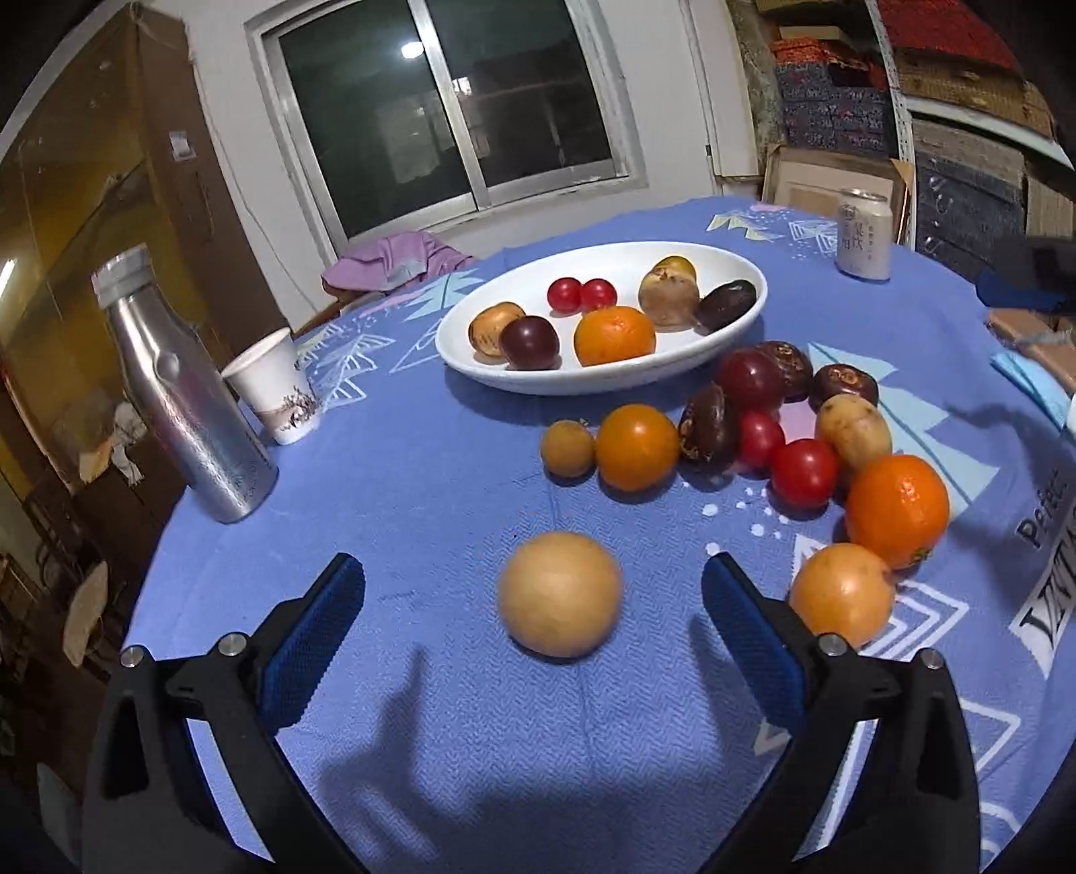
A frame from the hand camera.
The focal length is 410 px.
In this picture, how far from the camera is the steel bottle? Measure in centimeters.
approximately 20.2 centimetres
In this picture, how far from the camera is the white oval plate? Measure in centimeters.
approximately 28.7 centimetres
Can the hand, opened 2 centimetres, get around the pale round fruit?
no
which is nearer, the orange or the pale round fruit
the pale round fruit
